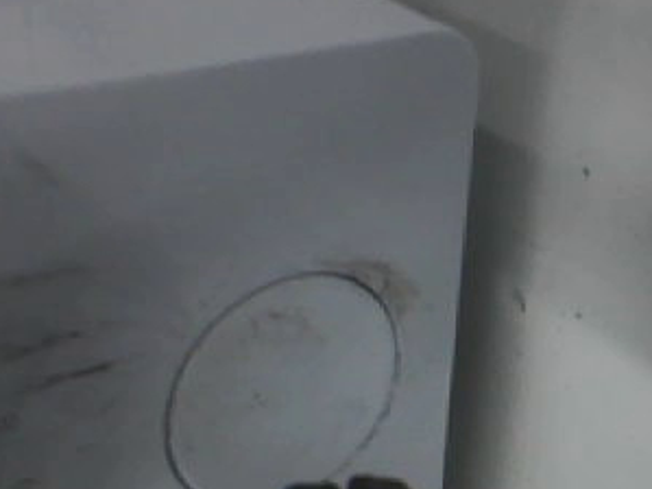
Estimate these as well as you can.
Say the depth of the spot at (402, 191). Answer: Maybe 14.3cm.
Can you tell how far the spot at (620, 239) is from the camera? Answer: Maybe 15.2cm.
Locate a round door button and estimate the distance from the camera (cm). Answer: (284, 391), 14.5cm
